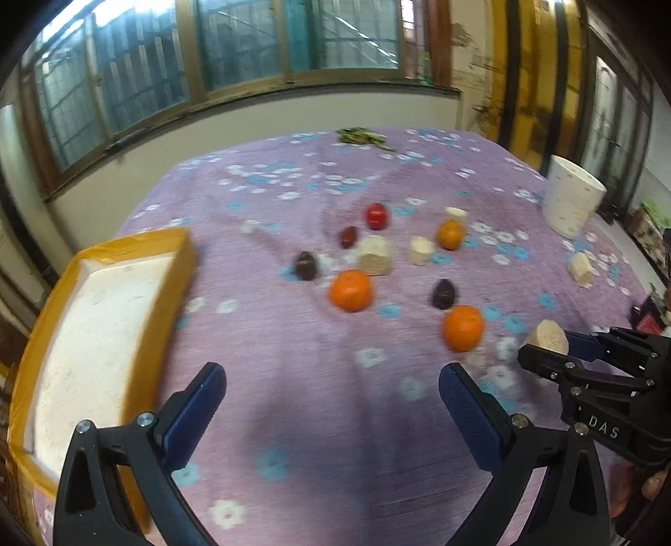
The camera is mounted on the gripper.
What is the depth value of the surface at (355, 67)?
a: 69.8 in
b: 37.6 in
b
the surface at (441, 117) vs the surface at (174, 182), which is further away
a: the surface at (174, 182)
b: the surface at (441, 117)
b
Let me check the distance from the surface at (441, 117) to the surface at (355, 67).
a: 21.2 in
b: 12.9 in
a
